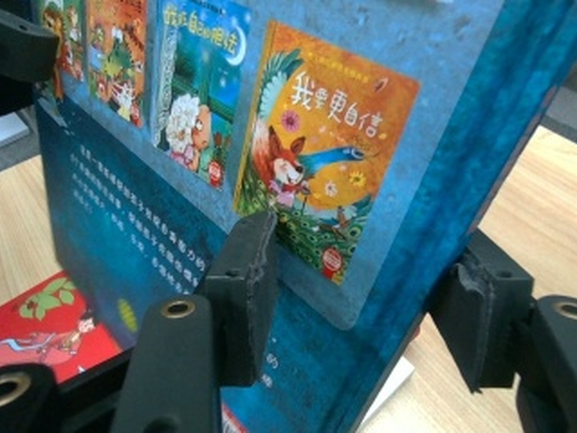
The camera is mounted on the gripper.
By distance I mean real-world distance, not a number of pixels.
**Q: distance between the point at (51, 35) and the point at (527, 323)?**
roughly 0.193 m

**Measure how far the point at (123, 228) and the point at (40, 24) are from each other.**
roughly 0.099 m

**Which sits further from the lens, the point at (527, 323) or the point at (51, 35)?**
the point at (51, 35)

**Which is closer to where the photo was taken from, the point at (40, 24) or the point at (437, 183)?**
the point at (437, 183)

